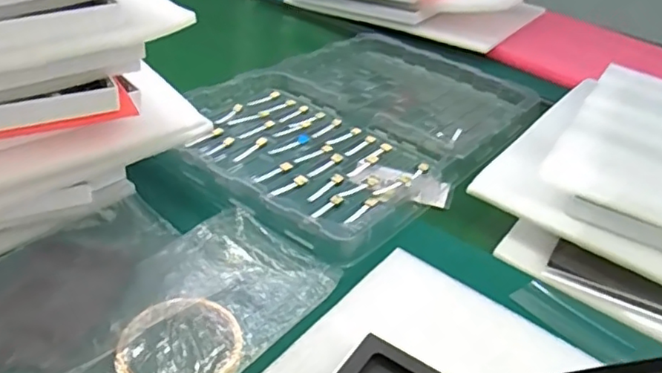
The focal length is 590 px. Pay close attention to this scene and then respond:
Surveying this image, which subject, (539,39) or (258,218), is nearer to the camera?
(258,218)

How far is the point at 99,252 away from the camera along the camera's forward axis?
50.9cm

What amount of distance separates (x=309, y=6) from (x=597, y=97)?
55.7 cm

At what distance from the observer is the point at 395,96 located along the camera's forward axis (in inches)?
32.56

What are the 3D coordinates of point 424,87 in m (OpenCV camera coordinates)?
(0.135, -0.144, 0.864)

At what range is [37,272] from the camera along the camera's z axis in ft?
1.582

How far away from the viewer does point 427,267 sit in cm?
52.0

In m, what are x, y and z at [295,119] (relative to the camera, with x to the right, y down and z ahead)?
(-0.044, -0.083, 0.735)

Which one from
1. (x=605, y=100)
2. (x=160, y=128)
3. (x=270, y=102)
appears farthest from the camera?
(x=270, y=102)

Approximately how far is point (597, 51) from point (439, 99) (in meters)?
0.369

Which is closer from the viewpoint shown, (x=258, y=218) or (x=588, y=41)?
(x=258, y=218)

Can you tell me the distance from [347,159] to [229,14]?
0.655 meters

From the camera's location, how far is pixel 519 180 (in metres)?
0.566

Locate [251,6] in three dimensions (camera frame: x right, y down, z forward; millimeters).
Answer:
(-160, -361, 1194)

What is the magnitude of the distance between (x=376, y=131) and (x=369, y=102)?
0.290 ft

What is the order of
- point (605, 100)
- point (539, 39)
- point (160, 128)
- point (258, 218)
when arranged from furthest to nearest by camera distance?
point (539, 39), point (605, 100), point (258, 218), point (160, 128)

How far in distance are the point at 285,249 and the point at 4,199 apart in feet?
0.728

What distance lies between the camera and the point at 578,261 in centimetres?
53.4

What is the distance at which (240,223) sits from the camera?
1.777 feet

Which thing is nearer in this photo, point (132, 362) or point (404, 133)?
point (132, 362)

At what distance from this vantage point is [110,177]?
576 millimetres

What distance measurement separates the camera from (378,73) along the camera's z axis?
88.6cm

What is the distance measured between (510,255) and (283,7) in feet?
2.369
